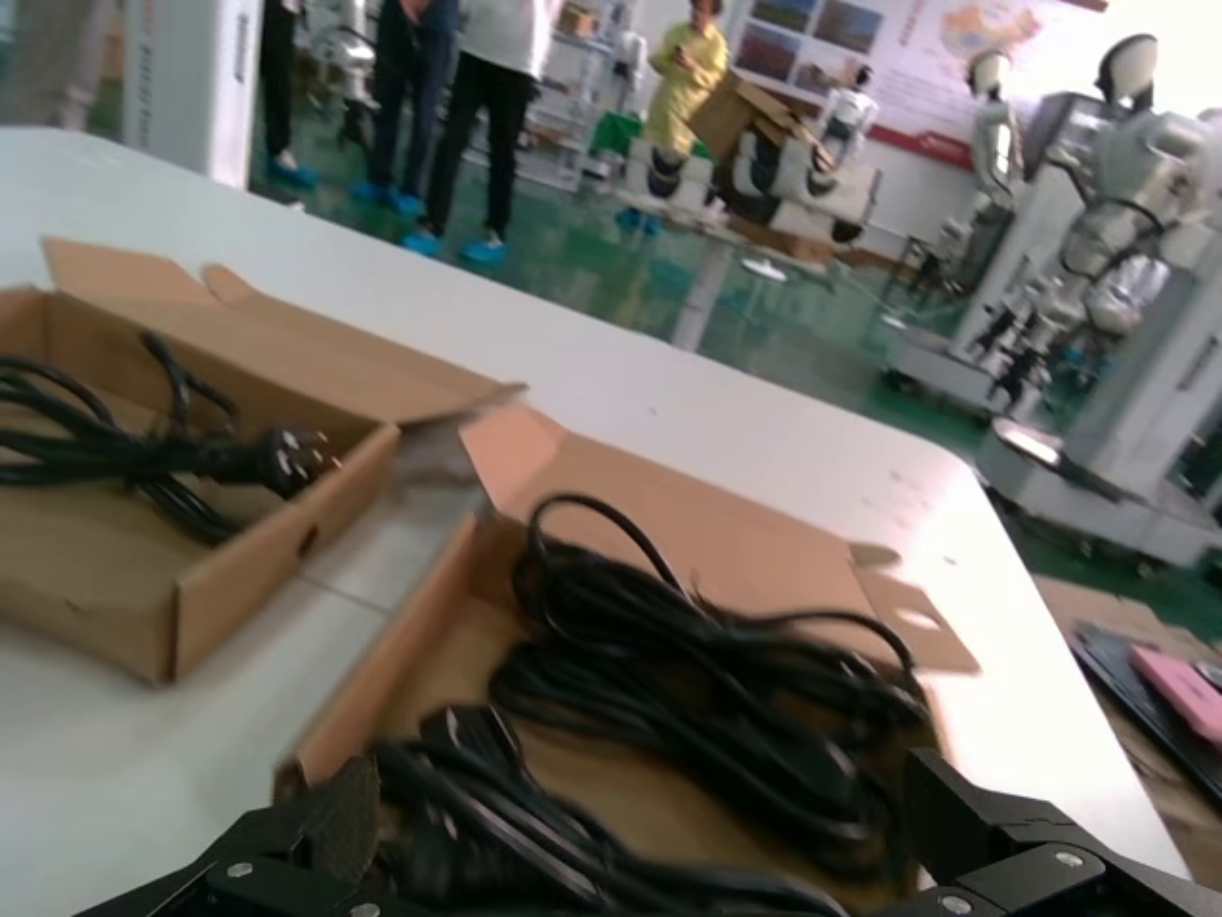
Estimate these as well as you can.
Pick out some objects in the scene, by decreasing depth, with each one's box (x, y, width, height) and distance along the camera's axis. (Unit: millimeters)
white humanoid robot: [815, 65, 65, 105], 4184 mm
white humanoid robot: [598, 0, 51, 115], 3979 mm
white humanoid robot: [918, 50, 105, 231], 3148 mm
white humanoid robot: [978, 36, 244, 529], 2068 mm
open brown cardboard box: [689, 71, 143, 97], 1635 mm
pink box: [1130, 646, 92, 99], 1036 mm
open brown cardboard box: [1035, 577, 187, 313], 890 mm
black power cable: [0, 331, 336, 213], 372 mm
open brown cardboard box: [277, 407, 701, 500], 365 mm
black power cable: [489, 495, 439, 386], 337 mm
open brown cardboard box: [0, 239, 512, 443], 336 mm
black power cable: [372, 707, 476, 210], 224 mm

